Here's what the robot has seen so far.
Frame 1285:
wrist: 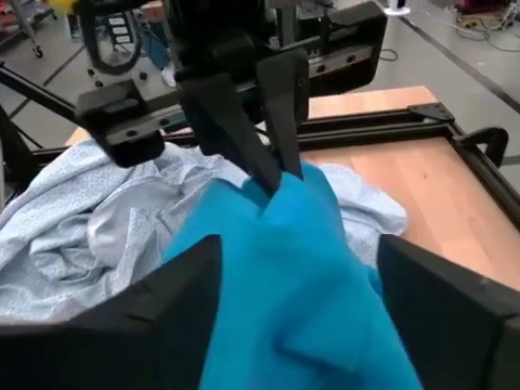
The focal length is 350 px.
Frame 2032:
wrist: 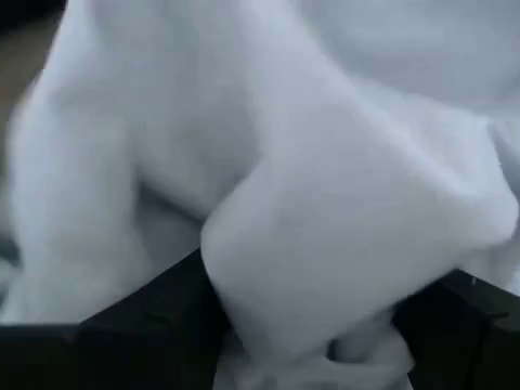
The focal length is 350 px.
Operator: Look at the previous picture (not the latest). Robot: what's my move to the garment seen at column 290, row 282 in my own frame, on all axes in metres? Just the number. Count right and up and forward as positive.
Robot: [-0.001, -0.027, +0.025]
